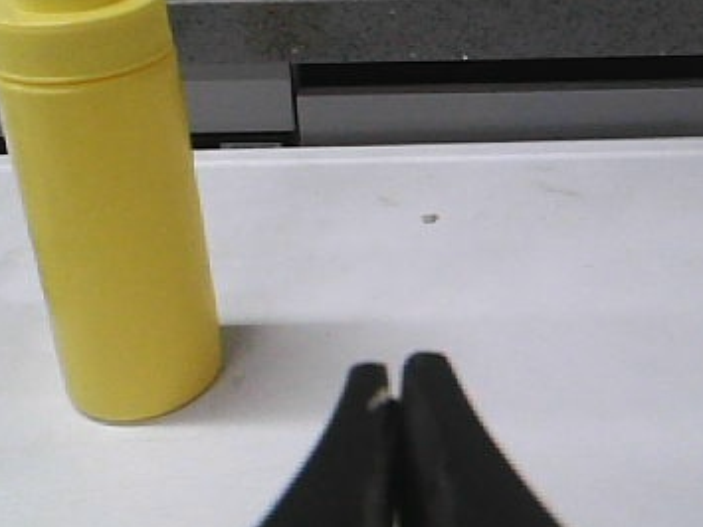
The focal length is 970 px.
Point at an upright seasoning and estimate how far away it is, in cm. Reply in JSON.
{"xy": [107, 189], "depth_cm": 33.3}
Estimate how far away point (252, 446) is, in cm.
36.9
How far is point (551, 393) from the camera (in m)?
0.390
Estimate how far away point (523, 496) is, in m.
0.083
